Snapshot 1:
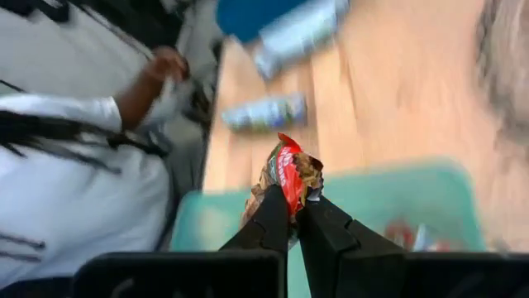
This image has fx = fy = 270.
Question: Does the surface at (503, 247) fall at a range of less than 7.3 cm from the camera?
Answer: No

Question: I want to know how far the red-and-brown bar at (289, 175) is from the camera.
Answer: Around 9.8 cm

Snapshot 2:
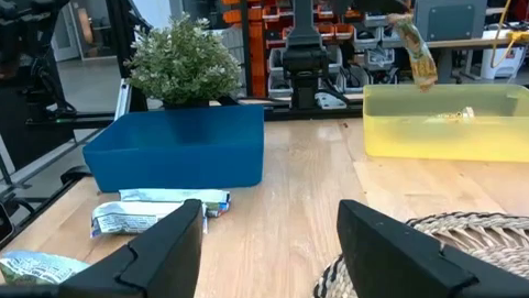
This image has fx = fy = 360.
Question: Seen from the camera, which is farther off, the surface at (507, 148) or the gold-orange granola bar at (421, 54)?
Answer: The gold-orange granola bar at (421, 54)

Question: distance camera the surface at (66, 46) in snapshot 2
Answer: Around 407.9 cm

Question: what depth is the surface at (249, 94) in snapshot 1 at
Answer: Around 41.1 cm

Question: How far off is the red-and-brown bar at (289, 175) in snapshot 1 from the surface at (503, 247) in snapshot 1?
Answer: Around 17.0 cm

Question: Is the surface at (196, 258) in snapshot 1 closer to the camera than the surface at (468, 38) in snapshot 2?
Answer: Yes

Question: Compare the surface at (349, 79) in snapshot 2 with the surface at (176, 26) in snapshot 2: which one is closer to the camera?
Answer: The surface at (176, 26) in snapshot 2

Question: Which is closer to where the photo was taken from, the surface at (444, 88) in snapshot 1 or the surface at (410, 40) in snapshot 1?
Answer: The surface at (444, 88) in snapshot 1

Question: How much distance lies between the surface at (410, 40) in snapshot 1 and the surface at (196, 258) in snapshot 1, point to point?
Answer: Around 32.4 cm

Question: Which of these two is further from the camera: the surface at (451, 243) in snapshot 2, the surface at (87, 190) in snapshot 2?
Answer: The surface at (87, 190) in snapshot 2

